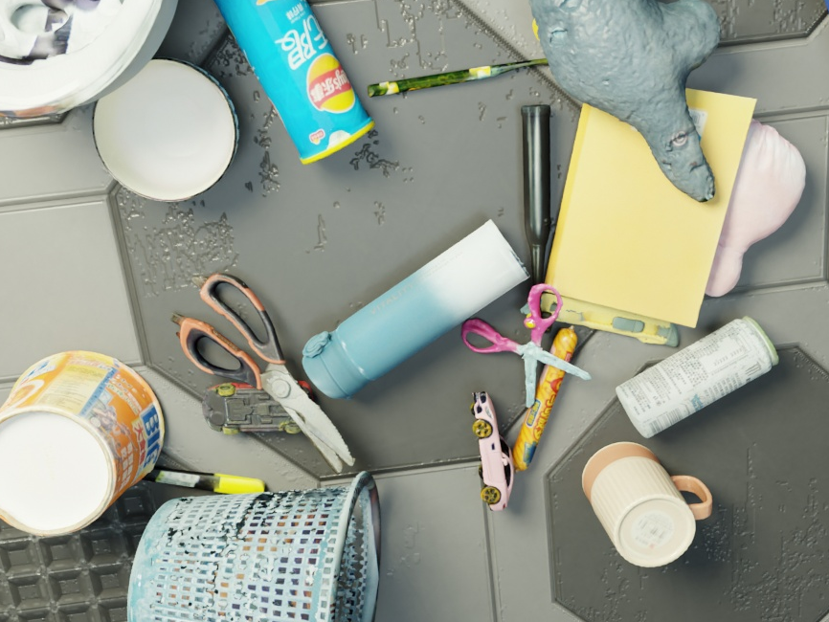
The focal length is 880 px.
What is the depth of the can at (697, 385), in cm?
85.0
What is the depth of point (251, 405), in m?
0.827
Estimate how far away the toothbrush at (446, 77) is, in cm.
77.4
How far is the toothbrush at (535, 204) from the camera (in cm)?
80.6
